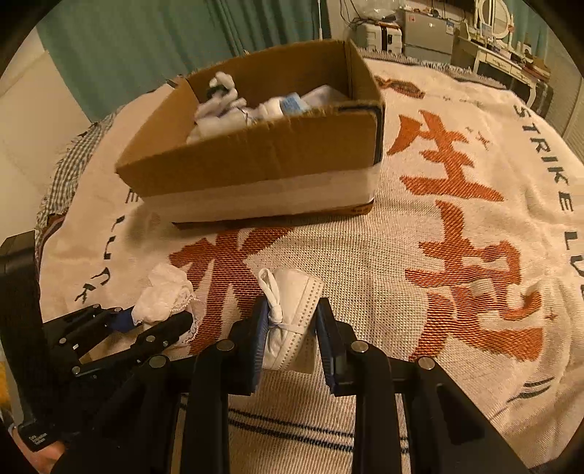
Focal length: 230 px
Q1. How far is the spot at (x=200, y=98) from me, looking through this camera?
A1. 24.8 centimetres.

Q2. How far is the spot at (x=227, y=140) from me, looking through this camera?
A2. 11.9 centimetres.

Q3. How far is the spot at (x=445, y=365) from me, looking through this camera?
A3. 10.7 centimetres.

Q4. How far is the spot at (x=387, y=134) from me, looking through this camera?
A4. 23.5 centimetres.

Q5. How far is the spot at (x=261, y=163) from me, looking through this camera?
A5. 13.6 centimetres.

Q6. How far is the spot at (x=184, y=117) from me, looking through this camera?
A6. 23.0 centimetres.

